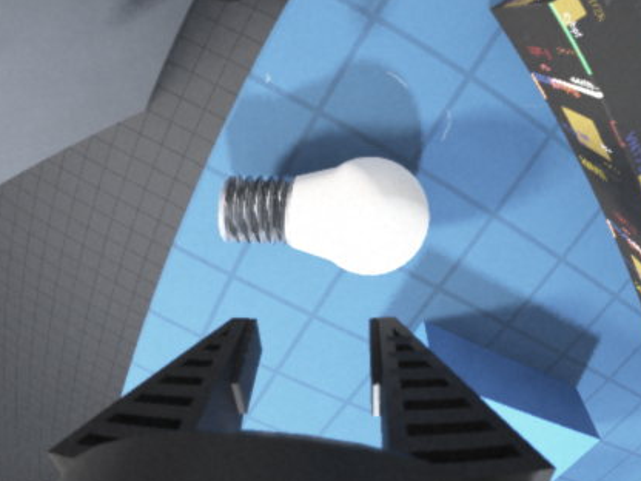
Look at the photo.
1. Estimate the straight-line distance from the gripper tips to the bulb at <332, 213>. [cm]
Close to 4.4 cm.
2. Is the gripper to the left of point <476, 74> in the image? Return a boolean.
True
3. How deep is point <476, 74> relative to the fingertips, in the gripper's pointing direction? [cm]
7.8 cm along the approach axis.
